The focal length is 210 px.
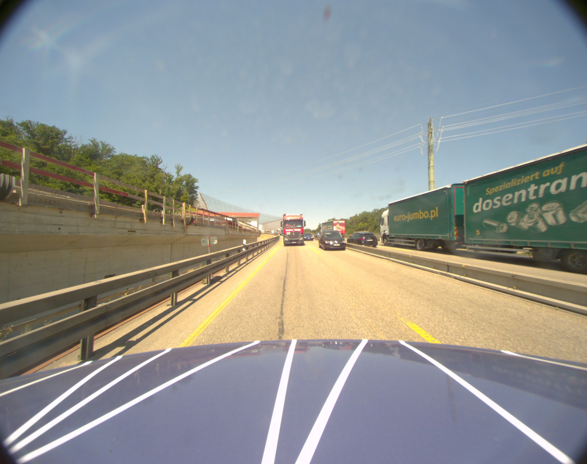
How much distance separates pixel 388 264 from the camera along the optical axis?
1013 cm

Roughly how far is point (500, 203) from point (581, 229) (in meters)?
2.75

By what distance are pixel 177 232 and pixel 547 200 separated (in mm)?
17941

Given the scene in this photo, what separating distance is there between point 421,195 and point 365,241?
209 inches

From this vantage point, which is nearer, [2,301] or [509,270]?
[2,301]

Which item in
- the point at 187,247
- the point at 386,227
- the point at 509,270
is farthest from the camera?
the point at 386,227

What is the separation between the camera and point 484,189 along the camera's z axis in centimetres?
960

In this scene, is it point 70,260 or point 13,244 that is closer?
point 13,244

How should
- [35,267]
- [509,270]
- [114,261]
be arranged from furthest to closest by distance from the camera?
1. [114,261]
2. [509,270]
3. [35,267]

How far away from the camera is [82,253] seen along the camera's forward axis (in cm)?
861

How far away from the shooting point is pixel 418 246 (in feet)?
52.5

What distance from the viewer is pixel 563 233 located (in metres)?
6.82

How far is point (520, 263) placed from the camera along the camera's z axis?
9600mm

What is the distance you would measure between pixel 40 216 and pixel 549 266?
1874 cm

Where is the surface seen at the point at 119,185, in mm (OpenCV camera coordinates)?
(-7507, -2010, 9127)

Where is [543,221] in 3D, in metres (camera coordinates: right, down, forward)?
(8.88, -0.36, 7.38)

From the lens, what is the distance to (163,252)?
14069 millimetres

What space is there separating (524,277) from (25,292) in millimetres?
16402

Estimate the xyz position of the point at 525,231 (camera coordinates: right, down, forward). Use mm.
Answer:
(8899, -6, 7963)

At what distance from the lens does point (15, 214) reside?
5.74 metres

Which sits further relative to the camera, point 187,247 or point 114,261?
point 187,247

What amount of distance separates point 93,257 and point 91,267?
17.3 inches

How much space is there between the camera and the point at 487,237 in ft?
31.2
